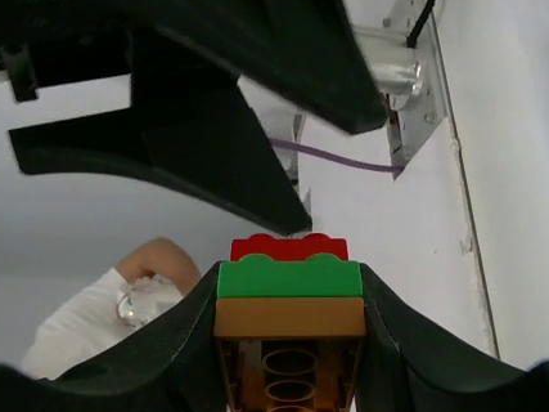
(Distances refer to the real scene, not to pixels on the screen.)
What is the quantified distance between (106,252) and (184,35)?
5.902 ft

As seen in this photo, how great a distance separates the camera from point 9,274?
6.462ft

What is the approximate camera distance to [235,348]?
0.364ft

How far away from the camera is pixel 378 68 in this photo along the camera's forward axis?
49.3 cm

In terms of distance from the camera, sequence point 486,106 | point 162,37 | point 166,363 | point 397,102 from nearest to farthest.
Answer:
point 166,363, point 162,37, point 486,106, point 397,102

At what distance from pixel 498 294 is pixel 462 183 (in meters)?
0.101

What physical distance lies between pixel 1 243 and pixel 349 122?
188.1cm

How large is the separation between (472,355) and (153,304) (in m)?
0.992

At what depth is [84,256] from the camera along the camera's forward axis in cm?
184.9

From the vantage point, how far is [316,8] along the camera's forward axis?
0.149m

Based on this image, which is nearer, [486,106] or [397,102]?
[486,106]

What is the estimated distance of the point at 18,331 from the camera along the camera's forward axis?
5.982 feet

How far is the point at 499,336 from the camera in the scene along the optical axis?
1.171 ft

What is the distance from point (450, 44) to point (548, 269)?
0.243m

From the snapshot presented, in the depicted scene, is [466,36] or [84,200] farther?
[84,200]

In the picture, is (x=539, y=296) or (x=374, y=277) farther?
(x=539, y=296)

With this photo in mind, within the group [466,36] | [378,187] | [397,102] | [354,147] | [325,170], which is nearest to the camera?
[466,36]

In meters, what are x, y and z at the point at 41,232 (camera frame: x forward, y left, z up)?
(1.687, 0.758, -0.085)

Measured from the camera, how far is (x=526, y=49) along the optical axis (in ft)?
1.134

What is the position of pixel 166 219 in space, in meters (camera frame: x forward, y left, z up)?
(1.627, 0.340, -0.042)

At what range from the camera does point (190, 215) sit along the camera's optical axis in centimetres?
160.2

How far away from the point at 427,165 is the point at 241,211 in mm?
322

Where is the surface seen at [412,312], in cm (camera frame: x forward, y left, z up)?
(10.0, -2.8, -2.1)
